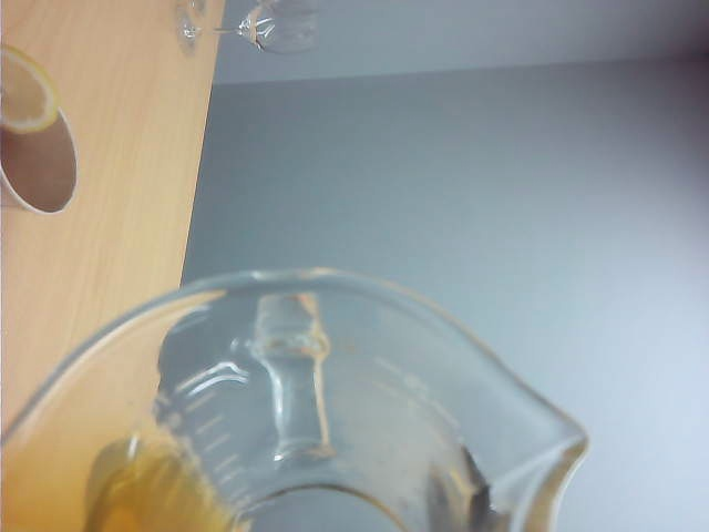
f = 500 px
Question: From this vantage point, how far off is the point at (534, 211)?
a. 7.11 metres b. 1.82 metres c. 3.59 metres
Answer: b.

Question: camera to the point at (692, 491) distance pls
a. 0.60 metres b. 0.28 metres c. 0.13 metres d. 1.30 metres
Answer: d.

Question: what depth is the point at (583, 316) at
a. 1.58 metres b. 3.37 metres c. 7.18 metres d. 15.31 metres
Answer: a.

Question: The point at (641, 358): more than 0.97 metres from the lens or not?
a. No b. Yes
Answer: b.

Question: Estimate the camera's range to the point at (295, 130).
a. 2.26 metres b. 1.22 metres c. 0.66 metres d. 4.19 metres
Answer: a.

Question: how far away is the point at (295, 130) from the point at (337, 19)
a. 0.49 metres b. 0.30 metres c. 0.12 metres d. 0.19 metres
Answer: a.

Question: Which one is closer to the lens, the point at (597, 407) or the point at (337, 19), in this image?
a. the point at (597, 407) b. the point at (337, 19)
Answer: a.

